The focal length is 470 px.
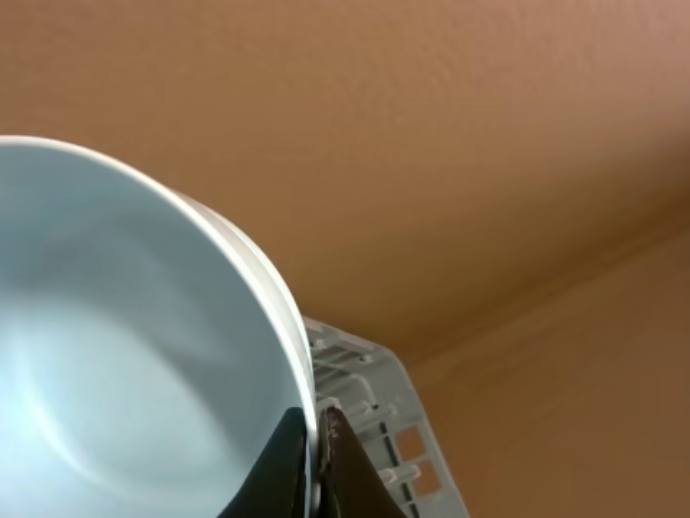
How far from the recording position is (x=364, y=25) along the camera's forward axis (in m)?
0.181

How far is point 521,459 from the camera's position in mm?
553

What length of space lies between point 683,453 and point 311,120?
1.715 ft

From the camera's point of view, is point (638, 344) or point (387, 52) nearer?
point (387, 52)

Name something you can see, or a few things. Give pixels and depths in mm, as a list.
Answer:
- pale blue bowl [45,331]: 132 mm

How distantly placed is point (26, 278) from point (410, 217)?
234 millimetres

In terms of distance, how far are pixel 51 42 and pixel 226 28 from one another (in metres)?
0.056

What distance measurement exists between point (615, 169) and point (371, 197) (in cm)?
21.9

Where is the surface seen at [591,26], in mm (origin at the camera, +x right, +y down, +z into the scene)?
(118, -112, 231)

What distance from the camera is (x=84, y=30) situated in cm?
14.1

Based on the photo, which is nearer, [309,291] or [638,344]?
[309,291]

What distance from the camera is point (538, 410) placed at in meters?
0.561

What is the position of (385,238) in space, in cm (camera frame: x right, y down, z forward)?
(2.7, -1.4, 32.5)

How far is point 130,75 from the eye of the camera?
0.521 ft

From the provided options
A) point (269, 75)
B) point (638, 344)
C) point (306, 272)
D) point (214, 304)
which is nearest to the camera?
point (214, 304)

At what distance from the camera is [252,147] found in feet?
0.684

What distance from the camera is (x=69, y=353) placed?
0.443 ft

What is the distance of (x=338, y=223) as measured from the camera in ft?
0.932
